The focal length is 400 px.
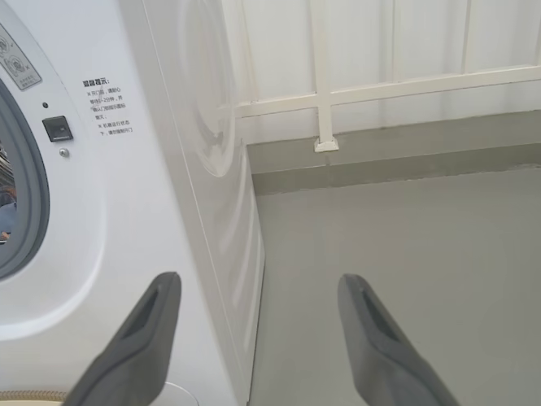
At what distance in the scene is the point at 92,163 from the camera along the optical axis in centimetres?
37.7

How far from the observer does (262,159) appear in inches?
52.85

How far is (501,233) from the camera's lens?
3.094ft

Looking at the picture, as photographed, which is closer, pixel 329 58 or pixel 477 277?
pixel 477 277

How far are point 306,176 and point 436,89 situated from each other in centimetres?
47.6

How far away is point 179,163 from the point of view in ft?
1.298

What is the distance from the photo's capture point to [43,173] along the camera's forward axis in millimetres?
395

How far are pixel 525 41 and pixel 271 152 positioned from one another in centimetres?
79.9

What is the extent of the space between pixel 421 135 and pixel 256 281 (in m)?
0.861

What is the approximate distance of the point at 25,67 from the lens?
0.347m

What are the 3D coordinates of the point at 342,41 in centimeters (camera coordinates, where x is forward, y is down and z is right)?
(127.1, -48.0, 21.3)

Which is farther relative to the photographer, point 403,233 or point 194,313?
point 403,233

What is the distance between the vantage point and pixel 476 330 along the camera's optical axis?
0.685 metres

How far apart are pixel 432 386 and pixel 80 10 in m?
0.346

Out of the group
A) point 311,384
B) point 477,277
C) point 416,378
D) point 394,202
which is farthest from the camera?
point 394,202

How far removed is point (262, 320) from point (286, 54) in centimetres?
86.5

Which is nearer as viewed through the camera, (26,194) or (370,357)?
(370,357)

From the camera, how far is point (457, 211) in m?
1.061

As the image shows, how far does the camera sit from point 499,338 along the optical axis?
0.665 metres

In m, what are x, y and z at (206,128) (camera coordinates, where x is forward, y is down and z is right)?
(0.489, -0.089, -0.079)

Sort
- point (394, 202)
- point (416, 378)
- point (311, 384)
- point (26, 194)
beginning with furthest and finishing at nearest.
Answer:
point (394, 202), point (311, 384), point (26, 194), point (416, 378)

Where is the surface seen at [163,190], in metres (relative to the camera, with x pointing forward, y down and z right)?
(0.376, -0.012, -0.103)
